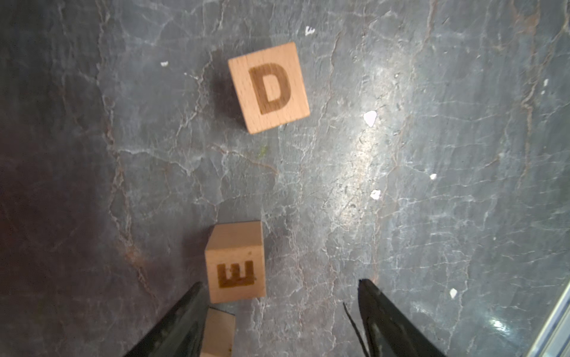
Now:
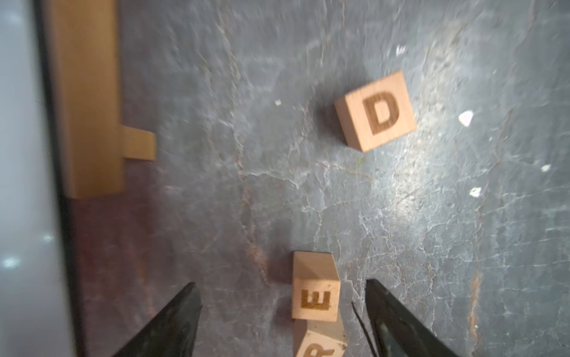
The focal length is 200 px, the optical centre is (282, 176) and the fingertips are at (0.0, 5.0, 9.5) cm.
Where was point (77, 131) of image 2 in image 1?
out of view
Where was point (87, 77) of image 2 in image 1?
out of view
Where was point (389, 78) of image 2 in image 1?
[280, 49]
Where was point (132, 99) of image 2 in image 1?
out of view
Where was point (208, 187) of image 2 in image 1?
[61, 163]
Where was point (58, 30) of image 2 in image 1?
out of view
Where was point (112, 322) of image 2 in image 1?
out of view
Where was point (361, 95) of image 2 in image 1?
[248, 63]
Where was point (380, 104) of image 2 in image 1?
[270, 78]
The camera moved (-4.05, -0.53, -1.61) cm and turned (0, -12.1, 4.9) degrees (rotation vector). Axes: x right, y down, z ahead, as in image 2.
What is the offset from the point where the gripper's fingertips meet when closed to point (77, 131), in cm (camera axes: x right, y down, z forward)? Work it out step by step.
Same point in image 1: out of view, so can't triangulate
Depth: about 8.5 cm
Right of the camera = (x - centre x) * depth / focal length = (77 - 282) * 8.5 / 200 = -8.7 cm
Down from the camera = (y - centre y) * depth / focal length = (131 - 176) * 8.5 / 200 = -1.9 cm
Offset = (right, down, depth) - fingertips = (-8.7, -1.9, 8.5) - (0.0, 5.0, 9.5) = (-8.7, -6.9, -1.0) cm
Between the fingers? no
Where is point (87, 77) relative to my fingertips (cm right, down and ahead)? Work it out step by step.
Same point in image 1: out of view, so can't triangulate
Depth: about 8.4 cm
Right of the camera: about -8.2 cm
Down from the camera: about -3.9 cm
Offset = (right, down, depth) - fingertips = (-8.2, -3.9, 8.4) - (0.0, 5.0, 9.5) = (-8.2, -8.9, -1.1) cm
Between the fingers? no
